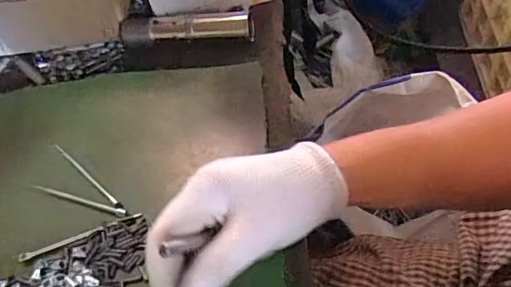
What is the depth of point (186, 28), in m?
0.45
